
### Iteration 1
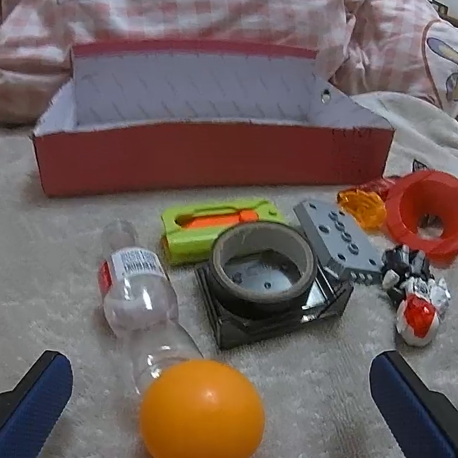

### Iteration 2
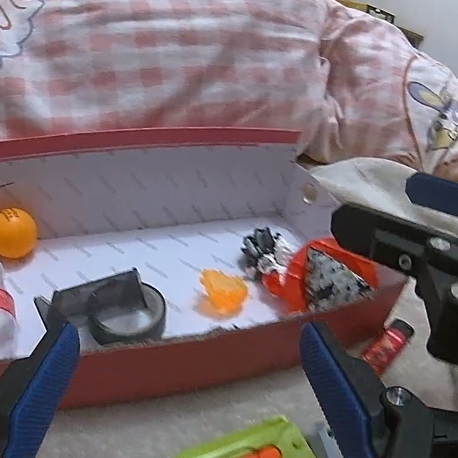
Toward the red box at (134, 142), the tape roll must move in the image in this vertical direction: up.
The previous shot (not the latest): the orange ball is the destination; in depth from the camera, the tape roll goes closer
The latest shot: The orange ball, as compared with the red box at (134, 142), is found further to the left in the image.
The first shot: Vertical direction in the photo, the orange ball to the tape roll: up.
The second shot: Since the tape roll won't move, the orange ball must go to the right in the image to meet it.
